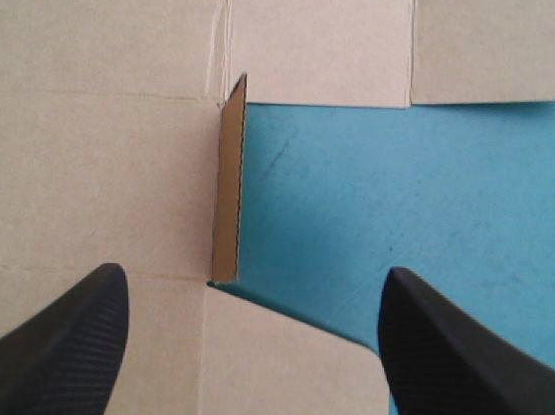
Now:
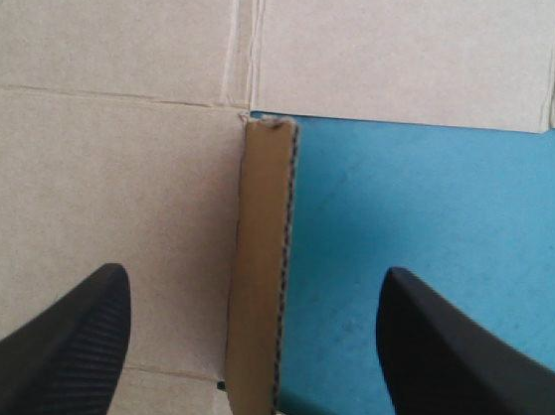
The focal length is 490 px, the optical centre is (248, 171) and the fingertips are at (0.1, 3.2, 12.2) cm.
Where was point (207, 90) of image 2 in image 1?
[195, 89]
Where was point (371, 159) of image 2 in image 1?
[303, 130]
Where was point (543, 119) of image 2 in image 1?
[406, 99]
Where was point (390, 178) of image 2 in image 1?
[316, 141]
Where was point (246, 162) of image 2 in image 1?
[222, 133]
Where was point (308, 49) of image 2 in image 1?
[260, 60]
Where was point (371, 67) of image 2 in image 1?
[300, 70]
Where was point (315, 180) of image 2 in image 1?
[269, 145]
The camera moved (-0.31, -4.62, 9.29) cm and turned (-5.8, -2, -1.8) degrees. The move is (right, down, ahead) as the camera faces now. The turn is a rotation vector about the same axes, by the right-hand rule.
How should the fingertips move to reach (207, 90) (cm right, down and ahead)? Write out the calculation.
In image 1: (195, 89)
Lens distortion: small
With the camera's turn undone = (195, 89) rotated by (5.8, 2, 1.8) degrees = (215, 36)
Disparity in y = 36 - 90 = -54 px
Pixels from centre = 36 - 171 = -135 px
Depth = (focal length * move down - pixels from centre * move ahead) / disparity = (490 * (-4.62) - (-135) * 9.29) / (-54) = (-2263.8 - (-1254.15)) / (-54) = -1009.65 / (-54) = 18.7 cm
Right of the camera = (x - centre x) * depth / focal length = (207 - 248) * 18.7 / 490 = -1.6 cm
Down from the camera = (y - centre y) * depth / focal length = (90 - 171) * 18.7 / 490 = -3.1 cm
From the fingertips = (right, down, depth) - fingertips = (-1.6, -3.1, 18.7) - (0.1, 3.2, 12.2) = (-1.7, -6.3, 6.5) cm
If I closed now, would that point be between the fingertips? no
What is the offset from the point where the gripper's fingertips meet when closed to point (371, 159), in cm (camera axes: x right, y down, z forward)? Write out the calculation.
In image 1: (303, 130)
Lens distortion: small
With the camera's turn undone = (303, 130) rotated by (5.8, 2, 1.8) degrees = (323, 81)
Disparity in y = 81 - 159 = -78 px
Pixels from centre = 81 - 171 = -90 px
Depth = (focal length * move down - pixels from centre * move ahead) / disparity = (490 * (-4.62) - (-90) * 9.29) / (-78) = (-2263.8 - (-836.1)) / (-78) = -1427.7 / (-78) = 18.3 cm
Right of the camera = (x - centre x) * depth / focal length = (371 - 248) * 18.3 / 490 = 4.6 cm
Down from the camera = (y - centre y) * depth / focal length = (159 - 171) * 18.3 / 490 = -0.4 cm
From the fingertips = (right, down, depth) - fingertips = (4.6, -0.4, 18.3) - (0.1, 3.2, 12.2) = (4.5, -3.6, 6.1) cm
If I closed now, would that point be between the fingertips? no
